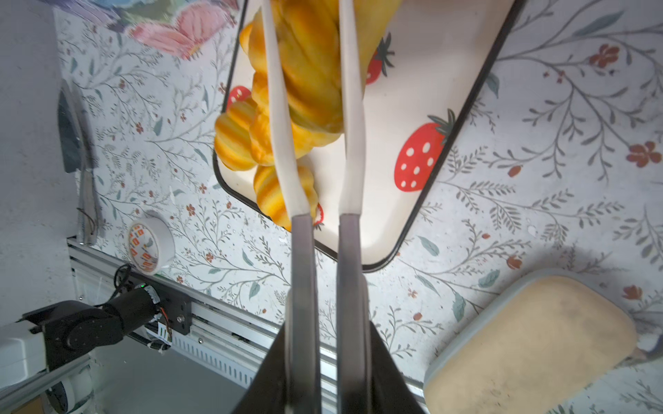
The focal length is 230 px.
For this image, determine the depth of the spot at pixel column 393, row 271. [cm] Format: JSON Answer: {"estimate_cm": 26.5}
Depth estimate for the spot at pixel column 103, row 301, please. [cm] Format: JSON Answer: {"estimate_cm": 52.5}
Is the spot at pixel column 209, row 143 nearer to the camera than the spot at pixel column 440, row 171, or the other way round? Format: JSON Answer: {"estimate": "spot at pixel column 440, row 171"}
